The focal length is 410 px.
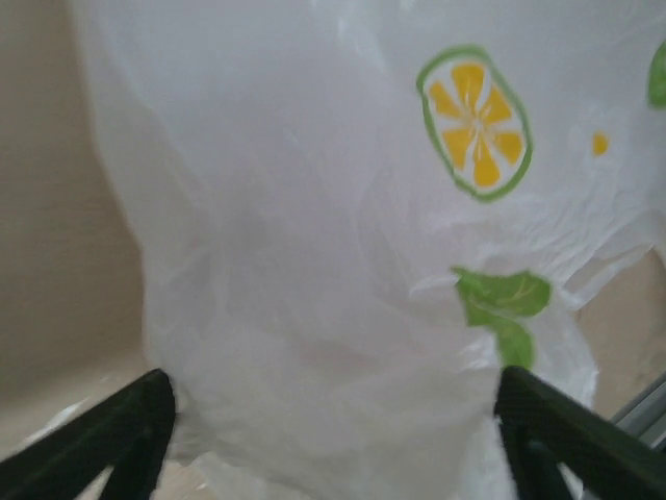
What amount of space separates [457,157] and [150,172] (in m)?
0.14

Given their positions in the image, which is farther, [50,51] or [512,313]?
[512,313]

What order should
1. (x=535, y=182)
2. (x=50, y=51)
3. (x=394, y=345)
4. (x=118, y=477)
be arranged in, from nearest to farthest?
(x=118, y=477), (x=50, y=51), (x=394, y=345), (x=535, y=182)

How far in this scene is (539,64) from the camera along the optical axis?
209 millimetres

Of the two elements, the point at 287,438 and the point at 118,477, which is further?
the point at 287,438

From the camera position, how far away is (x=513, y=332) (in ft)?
0.71

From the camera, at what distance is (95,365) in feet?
0.40

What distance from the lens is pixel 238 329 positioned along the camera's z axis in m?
0.15

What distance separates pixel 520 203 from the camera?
217mm

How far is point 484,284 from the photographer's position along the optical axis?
205 mm

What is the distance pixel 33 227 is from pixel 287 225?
0.08 m

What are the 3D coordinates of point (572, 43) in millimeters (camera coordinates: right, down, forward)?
(131, -109, 215)

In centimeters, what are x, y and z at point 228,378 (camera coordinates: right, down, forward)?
(-3.7, 4.9, 15.0)

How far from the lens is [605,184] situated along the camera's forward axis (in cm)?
25.3

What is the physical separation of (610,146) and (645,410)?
7.18 inches

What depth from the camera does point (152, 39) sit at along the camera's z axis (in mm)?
127

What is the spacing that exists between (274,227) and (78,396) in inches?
3.28

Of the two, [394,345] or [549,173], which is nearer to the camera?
[394,345]

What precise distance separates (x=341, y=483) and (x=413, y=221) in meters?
0.12

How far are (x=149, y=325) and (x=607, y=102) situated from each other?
0.28 meters

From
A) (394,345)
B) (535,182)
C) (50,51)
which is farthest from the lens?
(535,182)

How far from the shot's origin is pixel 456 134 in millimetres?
190

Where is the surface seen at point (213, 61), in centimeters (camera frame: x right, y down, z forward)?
(-4.0, -6.4, 13.9)
